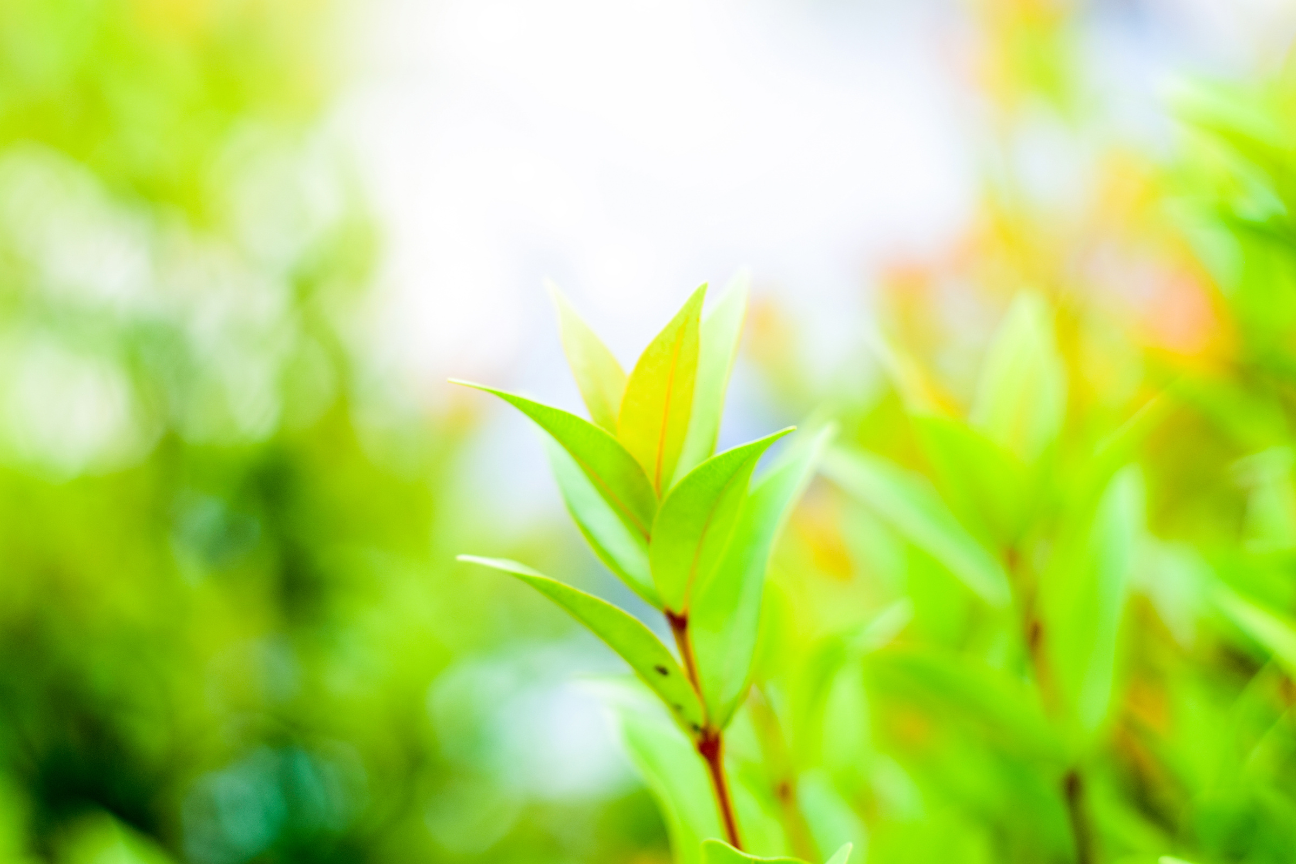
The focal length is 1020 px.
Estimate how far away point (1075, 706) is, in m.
0.209
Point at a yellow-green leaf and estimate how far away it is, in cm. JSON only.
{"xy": [617, 640], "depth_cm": 15.7}
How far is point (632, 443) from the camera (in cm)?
16.8
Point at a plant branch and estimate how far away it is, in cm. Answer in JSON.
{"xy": [708, 733], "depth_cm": 16.4}
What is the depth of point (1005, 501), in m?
0.224
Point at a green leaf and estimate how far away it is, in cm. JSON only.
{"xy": [746, 582], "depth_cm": 16.8}
